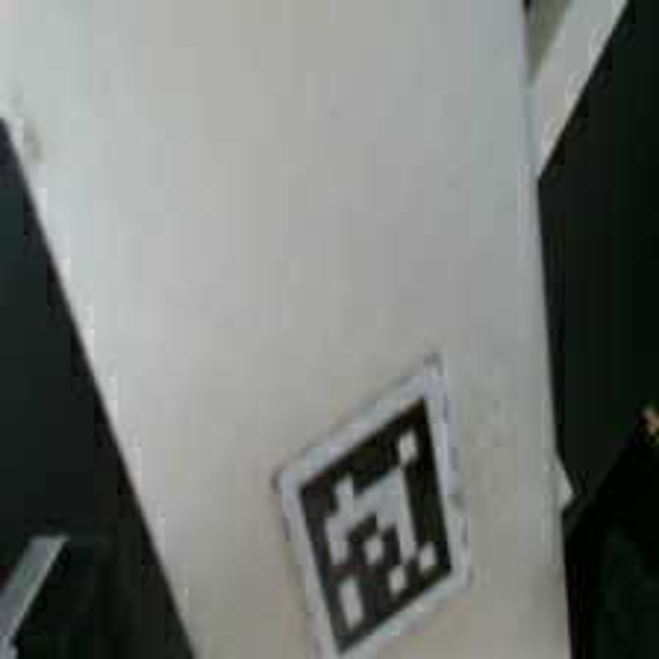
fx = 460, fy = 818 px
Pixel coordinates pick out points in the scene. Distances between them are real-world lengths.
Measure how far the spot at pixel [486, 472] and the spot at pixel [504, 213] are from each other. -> Roughly 0.023 metres
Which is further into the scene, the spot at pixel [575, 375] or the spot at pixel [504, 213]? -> The spot at pixel [575, 375]
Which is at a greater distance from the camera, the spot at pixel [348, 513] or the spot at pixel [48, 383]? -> The spot at pixel [48, 383]
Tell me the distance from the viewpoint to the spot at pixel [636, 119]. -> Roughly 0.240 metres
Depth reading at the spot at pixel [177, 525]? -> Roughly 0.062 metres
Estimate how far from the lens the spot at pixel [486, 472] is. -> Roughly 0.071 metres
